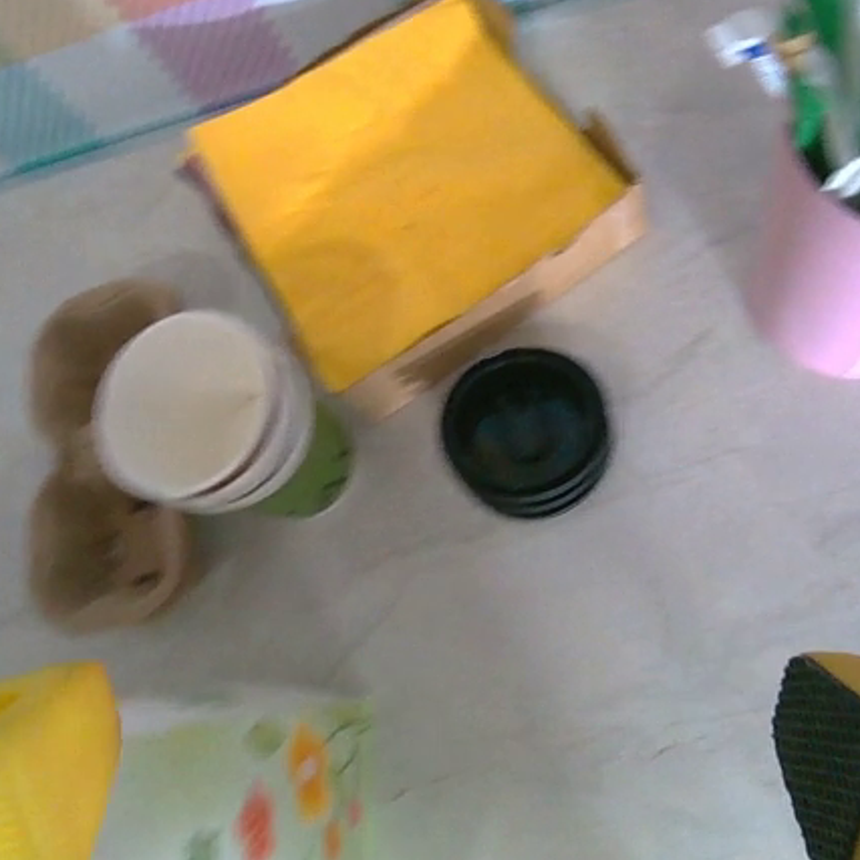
Estimate the distance between the fingertips and the lids. Use cm. Use a full sentence. Answer: From the fingertips, the distance to the lids comes to 34.1 centimetres.
you're the gripper. is the straw cup less than 12 centimetres from your fingertips? Write 1 for yes and 0 for no. Answer: 0
